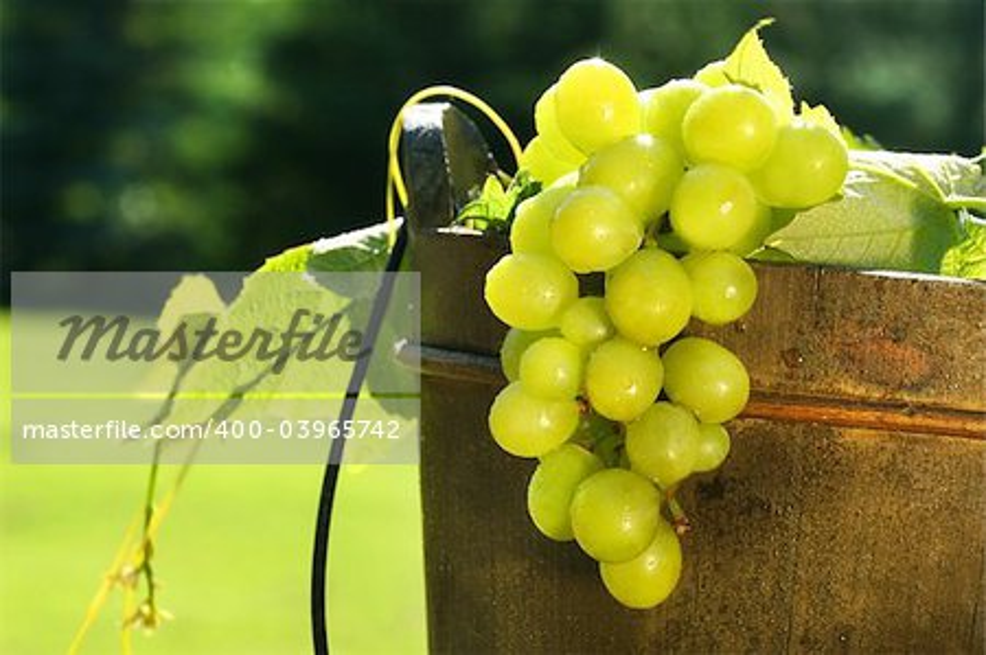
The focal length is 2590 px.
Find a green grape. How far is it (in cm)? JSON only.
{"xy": [649, 296], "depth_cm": 57.1}
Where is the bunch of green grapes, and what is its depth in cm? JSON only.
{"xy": [629, 336], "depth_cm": 57.7}
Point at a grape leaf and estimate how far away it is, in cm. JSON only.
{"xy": [274, 314], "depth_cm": 72.2}
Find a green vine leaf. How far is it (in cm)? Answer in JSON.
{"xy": [888, 213], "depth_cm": 62.3}
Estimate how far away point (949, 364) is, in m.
0.600
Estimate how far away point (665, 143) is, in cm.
58.8
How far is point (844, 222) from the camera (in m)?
0.621
